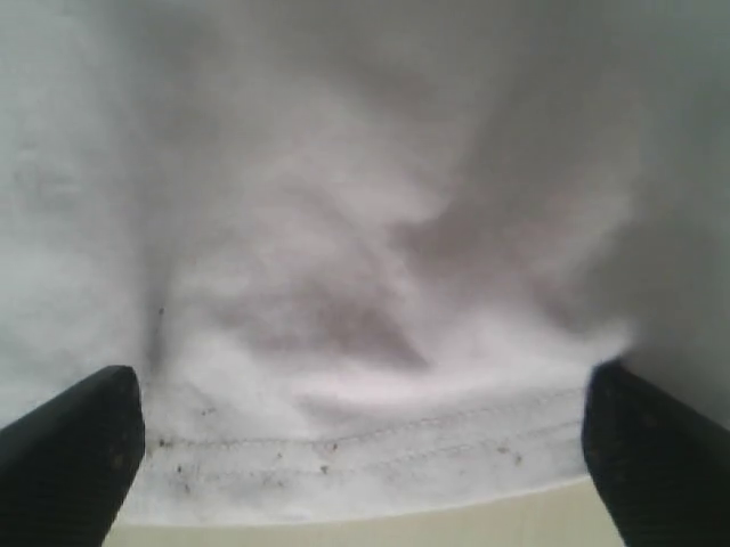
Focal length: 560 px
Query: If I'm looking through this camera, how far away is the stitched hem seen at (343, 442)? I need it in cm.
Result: 13.2
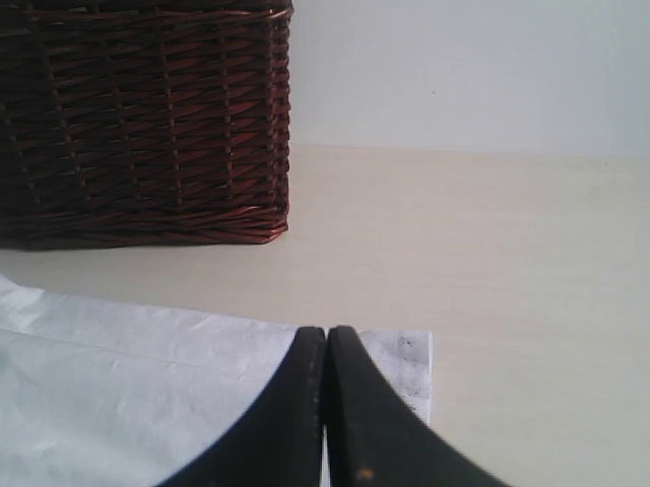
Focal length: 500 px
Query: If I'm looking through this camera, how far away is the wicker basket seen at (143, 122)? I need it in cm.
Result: 40.6
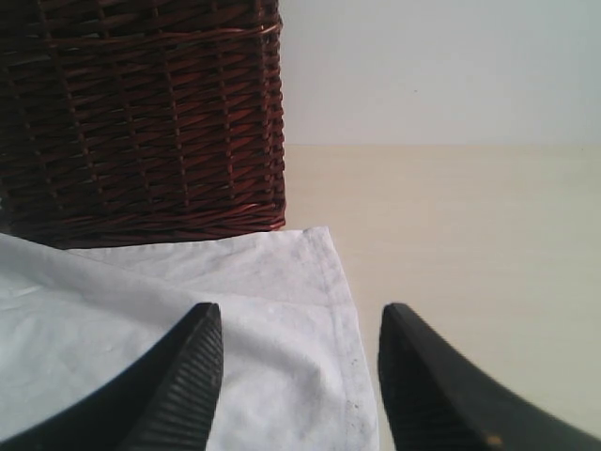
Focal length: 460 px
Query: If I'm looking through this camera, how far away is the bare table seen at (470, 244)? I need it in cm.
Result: 46.5
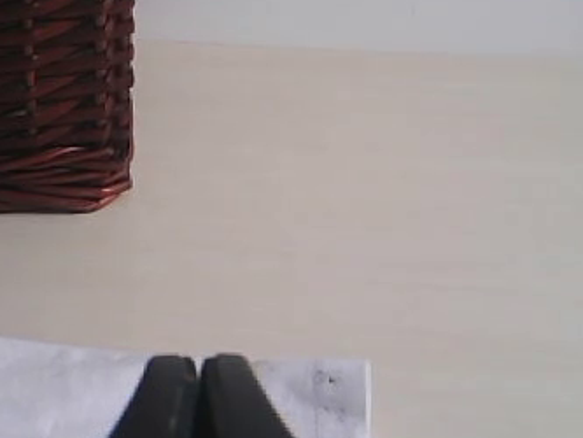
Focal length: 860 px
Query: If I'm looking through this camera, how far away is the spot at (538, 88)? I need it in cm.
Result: 64.9
